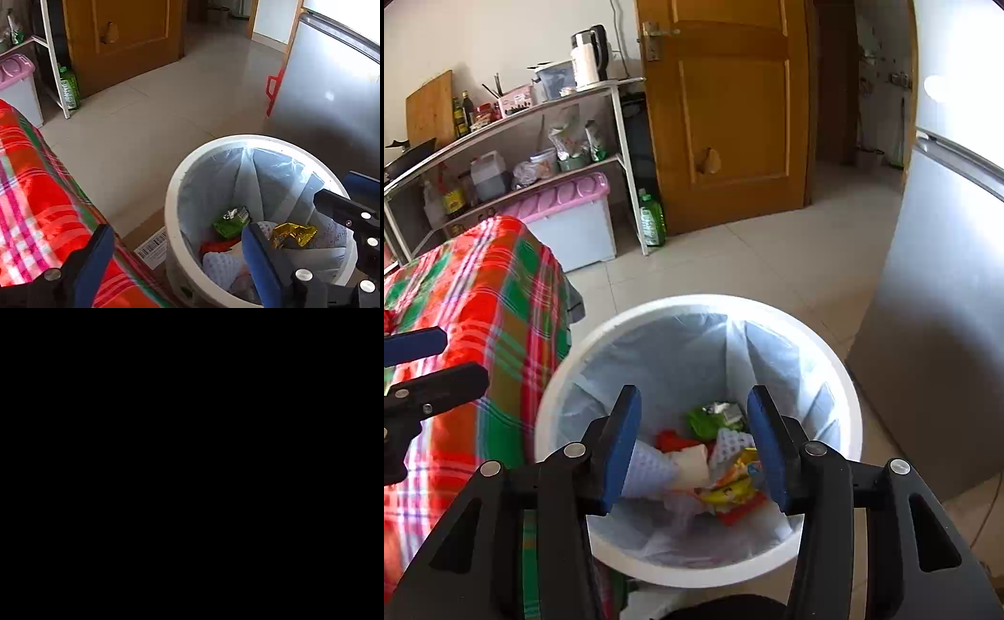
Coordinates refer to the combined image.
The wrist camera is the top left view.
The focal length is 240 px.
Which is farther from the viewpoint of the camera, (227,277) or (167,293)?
(227,277)

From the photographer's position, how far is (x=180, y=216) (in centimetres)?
25.0

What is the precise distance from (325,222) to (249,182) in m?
0.134

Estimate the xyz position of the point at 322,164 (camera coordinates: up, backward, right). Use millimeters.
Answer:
(-13, -301, 190)

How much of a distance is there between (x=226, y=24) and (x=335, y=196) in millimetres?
3027

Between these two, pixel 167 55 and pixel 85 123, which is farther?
pixel 167 55

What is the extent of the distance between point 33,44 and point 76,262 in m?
1.349

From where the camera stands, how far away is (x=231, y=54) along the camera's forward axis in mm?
1836

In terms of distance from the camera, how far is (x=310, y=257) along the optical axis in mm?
280

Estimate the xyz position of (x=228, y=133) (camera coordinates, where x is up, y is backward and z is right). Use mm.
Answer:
(93, -1091, 179)

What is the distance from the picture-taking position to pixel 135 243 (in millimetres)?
462

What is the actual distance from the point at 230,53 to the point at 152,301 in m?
2.007

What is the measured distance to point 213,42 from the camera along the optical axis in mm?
2019

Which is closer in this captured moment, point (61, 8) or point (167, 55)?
point (61, 8)

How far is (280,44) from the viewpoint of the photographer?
2.080 m

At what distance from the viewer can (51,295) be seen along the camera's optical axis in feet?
0.183

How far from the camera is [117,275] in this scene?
0.484ft

